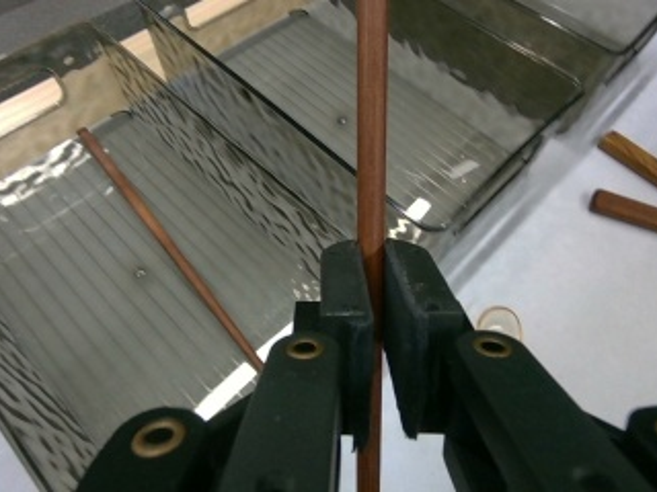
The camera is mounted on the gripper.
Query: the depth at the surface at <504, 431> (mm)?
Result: 54 mm
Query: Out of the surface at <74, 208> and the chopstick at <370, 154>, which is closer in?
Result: the chopstick at <370, 154>
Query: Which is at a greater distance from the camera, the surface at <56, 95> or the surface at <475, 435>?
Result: the surface at <56, 95>
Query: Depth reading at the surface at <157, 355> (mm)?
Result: 256 mm
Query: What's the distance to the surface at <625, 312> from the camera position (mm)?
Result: 279 mm
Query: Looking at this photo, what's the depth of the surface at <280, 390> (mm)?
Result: 62 mm
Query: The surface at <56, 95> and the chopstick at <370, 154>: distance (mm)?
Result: 304 mm
